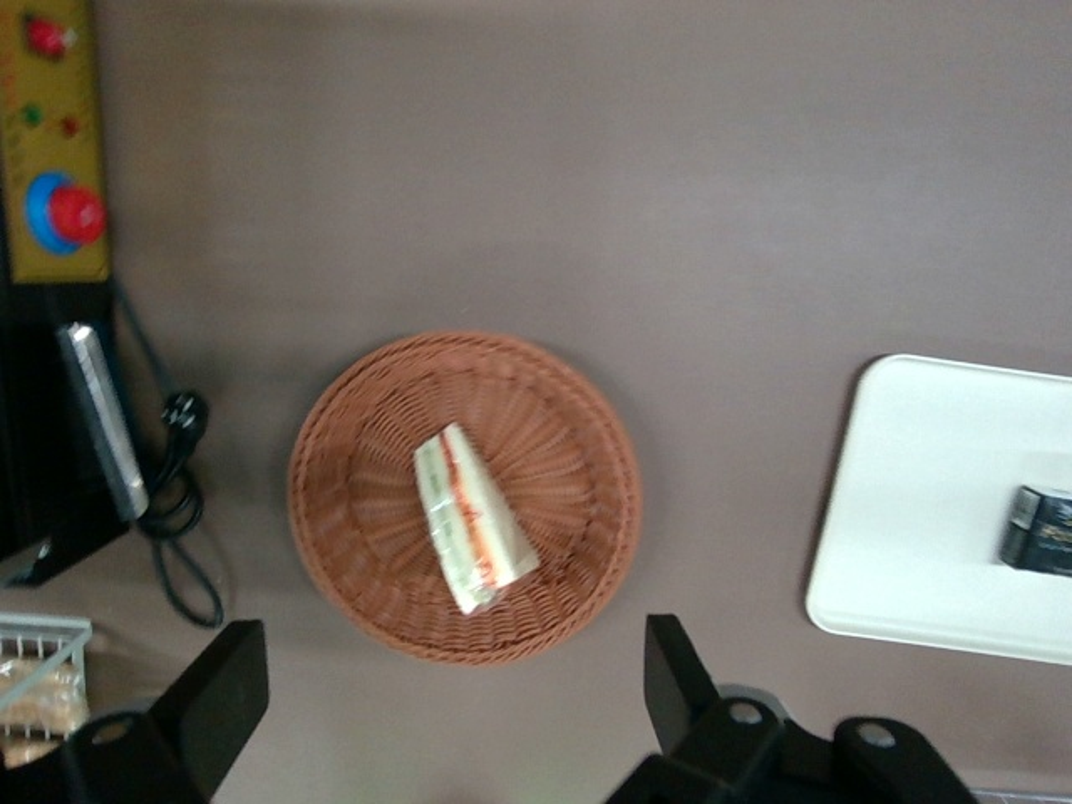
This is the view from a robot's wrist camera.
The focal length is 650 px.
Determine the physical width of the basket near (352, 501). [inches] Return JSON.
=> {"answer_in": 11.4}
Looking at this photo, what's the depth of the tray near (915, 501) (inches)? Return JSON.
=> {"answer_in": 22.8}
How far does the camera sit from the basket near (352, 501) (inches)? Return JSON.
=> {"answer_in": 22.8}
